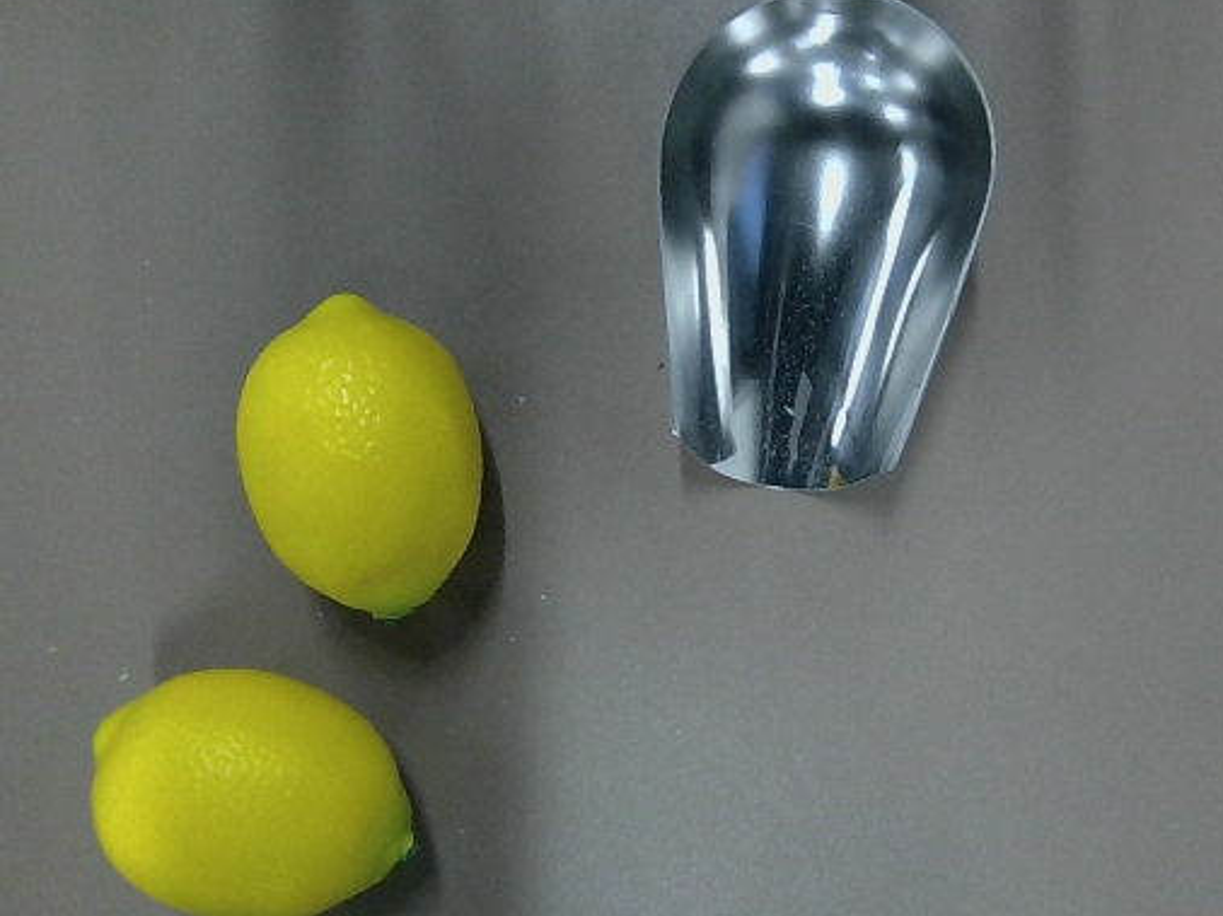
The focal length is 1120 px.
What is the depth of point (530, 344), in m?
0.363
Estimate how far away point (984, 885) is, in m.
0.372
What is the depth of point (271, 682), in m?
0.330
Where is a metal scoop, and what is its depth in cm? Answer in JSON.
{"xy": [827, 274], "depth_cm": 33.7}
